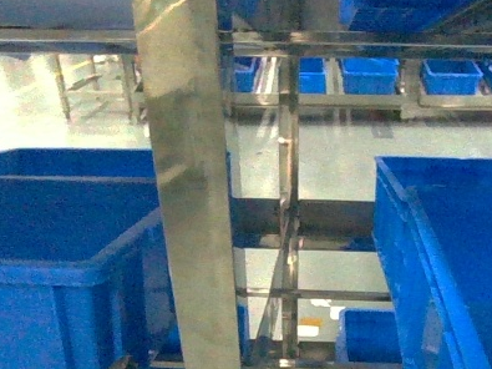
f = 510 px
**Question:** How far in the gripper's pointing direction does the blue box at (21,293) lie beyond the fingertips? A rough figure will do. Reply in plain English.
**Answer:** Measured along the approach axis, the fingertips are short of the blue box at (21,293) by 26cm.

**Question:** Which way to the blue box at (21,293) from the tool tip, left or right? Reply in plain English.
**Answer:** The side of the gripper that the blue box at (21,293) is on is the left.

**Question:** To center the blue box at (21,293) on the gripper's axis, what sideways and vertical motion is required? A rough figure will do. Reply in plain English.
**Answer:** To line the gripper up with the blue box at (21,293) in its own frame, it should move 24cm to the left and 17cm down.

